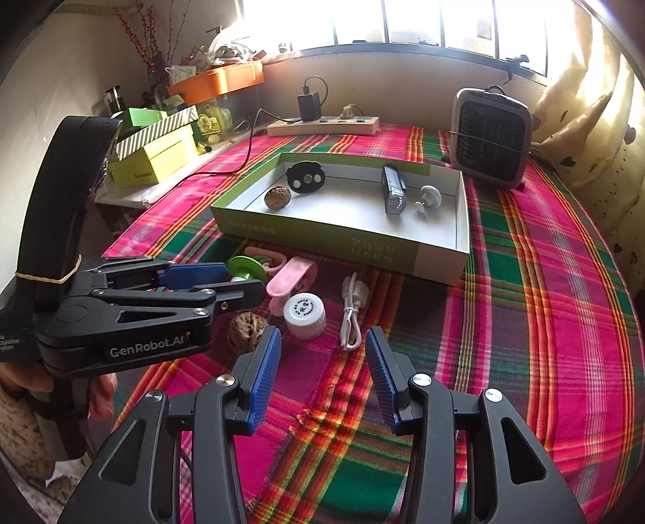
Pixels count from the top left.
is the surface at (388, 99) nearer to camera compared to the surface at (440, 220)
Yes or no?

no

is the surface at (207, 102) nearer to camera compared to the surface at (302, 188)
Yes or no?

no

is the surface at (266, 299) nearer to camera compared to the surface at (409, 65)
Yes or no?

yes

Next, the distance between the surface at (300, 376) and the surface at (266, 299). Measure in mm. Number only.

70

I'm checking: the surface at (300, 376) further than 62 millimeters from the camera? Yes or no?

yes

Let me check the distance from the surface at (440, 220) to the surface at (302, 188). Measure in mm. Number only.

163

